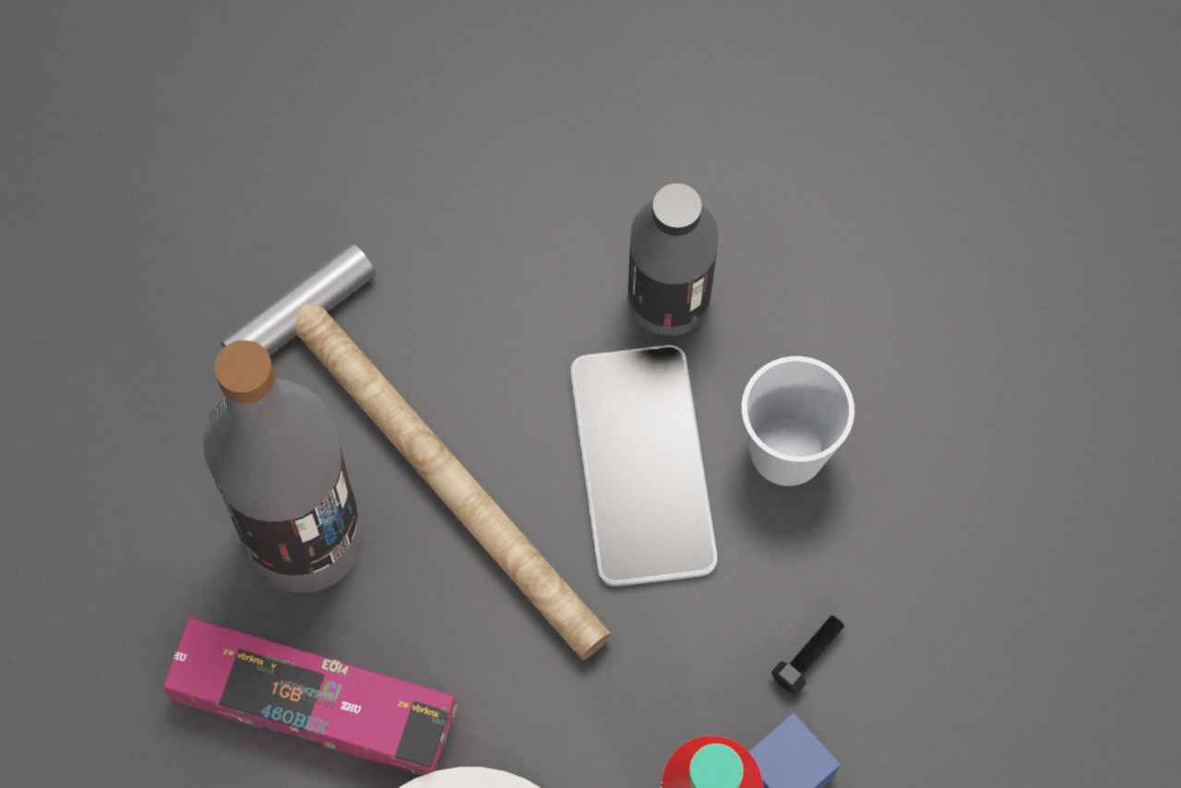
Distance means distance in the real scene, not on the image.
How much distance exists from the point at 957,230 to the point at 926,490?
0.624ft

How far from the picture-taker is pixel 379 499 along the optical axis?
1.54 metres

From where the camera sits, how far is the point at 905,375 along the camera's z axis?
1573 millimetres

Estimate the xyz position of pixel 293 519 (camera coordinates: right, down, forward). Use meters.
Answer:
(-0.174, 0.074, 1.379)

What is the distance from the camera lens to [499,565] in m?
1.51

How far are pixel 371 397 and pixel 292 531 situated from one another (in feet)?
0.54

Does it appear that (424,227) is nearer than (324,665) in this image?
No

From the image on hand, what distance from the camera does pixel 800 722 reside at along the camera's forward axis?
1445mm

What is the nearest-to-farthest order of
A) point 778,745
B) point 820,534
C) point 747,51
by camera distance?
point 778,745
point 820,534
point 747,51

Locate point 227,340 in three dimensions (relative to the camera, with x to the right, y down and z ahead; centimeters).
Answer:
(-23.9, -3.5, 155.3)

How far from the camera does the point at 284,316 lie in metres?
1.56

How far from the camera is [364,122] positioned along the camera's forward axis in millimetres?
1638

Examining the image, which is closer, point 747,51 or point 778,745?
point 778,745

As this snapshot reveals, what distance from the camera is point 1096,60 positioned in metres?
1.66

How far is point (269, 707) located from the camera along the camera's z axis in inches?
57.22

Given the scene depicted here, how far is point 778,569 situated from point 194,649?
37.5 centimetres

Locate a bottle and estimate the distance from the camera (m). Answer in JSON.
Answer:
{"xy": [281, 473], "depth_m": 1.329}

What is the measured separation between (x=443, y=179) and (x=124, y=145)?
0.22 m

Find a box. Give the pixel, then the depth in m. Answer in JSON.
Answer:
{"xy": [311, 698], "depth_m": 1.456}
